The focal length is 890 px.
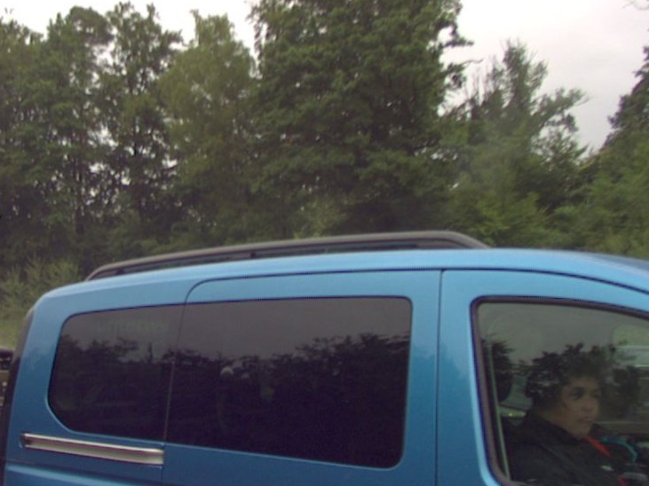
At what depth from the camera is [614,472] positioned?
3467 mm

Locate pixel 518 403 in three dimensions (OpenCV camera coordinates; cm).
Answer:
(47, 39, 236)

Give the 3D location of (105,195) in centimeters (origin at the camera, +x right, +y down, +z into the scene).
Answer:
(-1667, -378, 6738)

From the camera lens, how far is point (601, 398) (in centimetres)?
236

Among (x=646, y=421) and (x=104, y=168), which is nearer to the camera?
(x=646, y=421)

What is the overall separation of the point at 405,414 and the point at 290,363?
1.37 feet

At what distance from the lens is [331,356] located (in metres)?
2.67

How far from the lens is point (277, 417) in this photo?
103 inches

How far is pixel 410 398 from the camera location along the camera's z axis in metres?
2.61

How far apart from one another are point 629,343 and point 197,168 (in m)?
50.8

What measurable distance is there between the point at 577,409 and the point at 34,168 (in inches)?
2630

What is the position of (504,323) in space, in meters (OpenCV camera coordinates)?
(0.45, 0.21, 2.47)

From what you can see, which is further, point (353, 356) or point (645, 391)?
point (353, 356)

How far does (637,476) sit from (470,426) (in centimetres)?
110

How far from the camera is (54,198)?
61226 millimetres

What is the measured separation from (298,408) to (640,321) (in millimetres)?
912

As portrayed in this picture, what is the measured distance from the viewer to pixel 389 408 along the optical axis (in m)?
2.53

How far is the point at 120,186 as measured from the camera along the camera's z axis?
217 ft

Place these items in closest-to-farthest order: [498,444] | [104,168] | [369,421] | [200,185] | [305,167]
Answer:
[369,421] < [498,444] < [305,167] < [200,185] < [104,168]

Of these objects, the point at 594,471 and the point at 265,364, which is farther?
the point at 594,471

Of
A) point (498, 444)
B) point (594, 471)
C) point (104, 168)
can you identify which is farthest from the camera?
point (104, 168)

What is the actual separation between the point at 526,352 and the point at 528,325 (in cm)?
7

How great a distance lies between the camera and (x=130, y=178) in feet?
202
